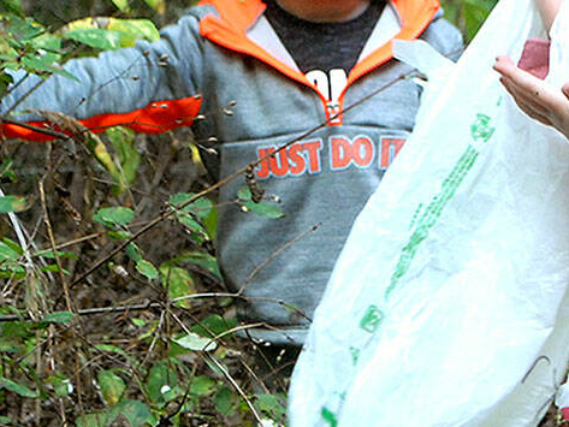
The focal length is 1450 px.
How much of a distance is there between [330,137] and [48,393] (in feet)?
2.87

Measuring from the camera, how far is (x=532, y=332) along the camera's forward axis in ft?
6.89

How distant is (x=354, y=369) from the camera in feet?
6.89

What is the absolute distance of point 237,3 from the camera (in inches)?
111

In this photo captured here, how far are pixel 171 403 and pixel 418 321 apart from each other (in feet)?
1.42

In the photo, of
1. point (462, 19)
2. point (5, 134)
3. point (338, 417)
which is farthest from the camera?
point (462, 19)

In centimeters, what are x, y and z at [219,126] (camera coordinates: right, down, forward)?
(-12, -17, 277)

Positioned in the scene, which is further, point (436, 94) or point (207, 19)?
point (207, 19)

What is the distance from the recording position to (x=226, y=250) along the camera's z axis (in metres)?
2.74

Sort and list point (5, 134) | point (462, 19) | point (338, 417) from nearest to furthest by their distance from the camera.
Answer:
point (338, 417)
point (5, 134)
point (462, 19)

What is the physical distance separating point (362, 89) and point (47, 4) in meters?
1.90

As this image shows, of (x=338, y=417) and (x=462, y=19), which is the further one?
(x=462, y=19)

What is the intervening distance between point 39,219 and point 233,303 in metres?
0.41

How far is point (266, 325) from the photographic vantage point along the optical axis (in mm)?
2546

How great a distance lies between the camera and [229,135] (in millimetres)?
2762

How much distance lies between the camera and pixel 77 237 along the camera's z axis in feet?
7.89

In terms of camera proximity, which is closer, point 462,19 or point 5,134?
point 5,134

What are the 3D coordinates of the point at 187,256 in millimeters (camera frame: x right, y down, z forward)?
(-151, 67, 2286)

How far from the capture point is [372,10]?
289cm

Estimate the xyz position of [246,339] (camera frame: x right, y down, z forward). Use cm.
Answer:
(-7, 22, 261)

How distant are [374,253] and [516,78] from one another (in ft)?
1.20

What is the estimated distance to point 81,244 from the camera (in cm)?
278

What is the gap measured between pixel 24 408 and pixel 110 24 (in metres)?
0.87
